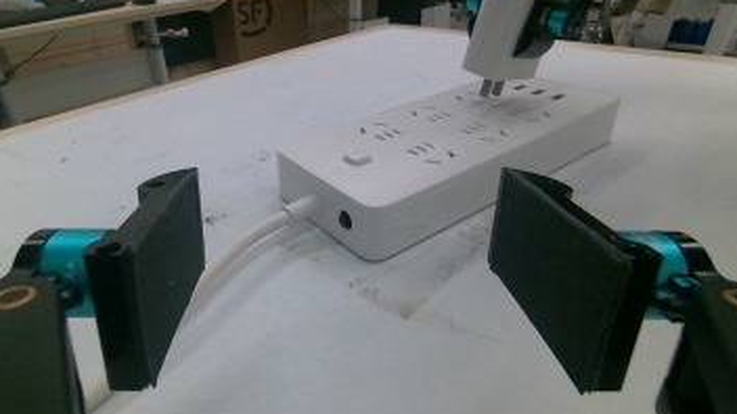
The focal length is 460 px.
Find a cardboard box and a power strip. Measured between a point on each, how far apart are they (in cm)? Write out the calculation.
Cardboard box: at (260, 21), depth ≈ 272.2 cm
Power strip: at (400, 168), depth ≈ 21.9 cm
Difference across the image ≈ 106.3 cm
Depth difference = 272.2 - 21.9 = 250.3 cm
Distance = √(difference across the image² + depth difference²) = √(106.3² + 250.3²) = 271.9 cm
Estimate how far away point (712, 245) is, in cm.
20.1
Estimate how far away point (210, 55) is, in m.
2.883
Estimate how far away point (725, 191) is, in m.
0.239
